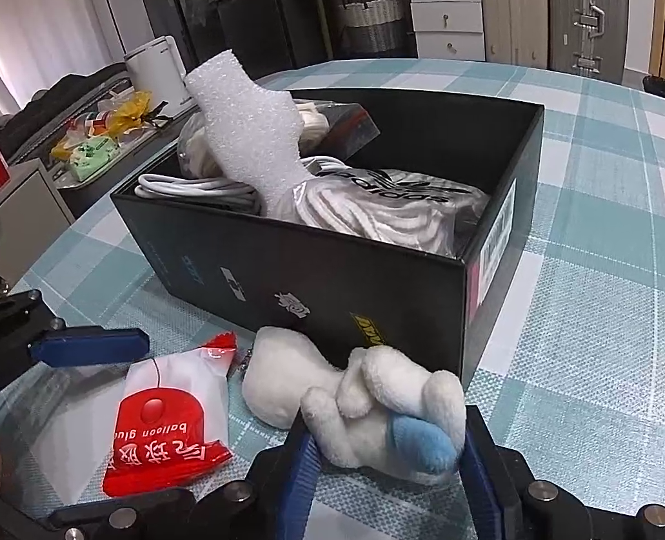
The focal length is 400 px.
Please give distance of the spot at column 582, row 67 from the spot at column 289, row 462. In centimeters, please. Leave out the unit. 190.9
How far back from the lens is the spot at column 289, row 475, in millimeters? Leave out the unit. 83
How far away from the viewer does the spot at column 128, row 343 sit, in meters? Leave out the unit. 0.168
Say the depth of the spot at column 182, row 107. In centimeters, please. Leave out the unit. 98.0
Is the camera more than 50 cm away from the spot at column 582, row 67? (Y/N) Y
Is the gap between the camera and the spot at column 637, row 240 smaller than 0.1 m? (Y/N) N
